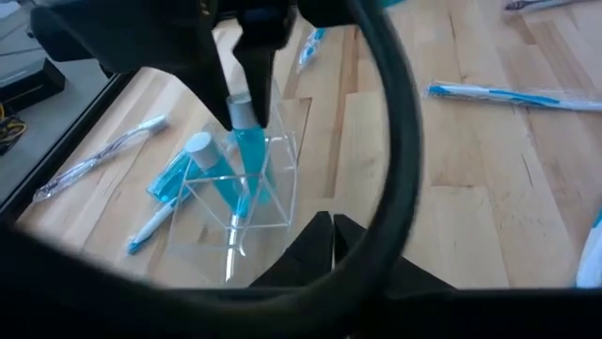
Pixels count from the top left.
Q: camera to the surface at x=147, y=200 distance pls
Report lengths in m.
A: 0.347 meters
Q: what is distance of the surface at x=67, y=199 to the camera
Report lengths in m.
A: 0.383 meters
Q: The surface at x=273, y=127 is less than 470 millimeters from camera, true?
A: Yes
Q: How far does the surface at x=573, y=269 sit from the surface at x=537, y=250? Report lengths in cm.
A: 2.1 centimeters
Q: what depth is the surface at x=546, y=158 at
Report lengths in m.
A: 0.261 meters
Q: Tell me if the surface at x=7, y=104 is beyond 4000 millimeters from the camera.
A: No
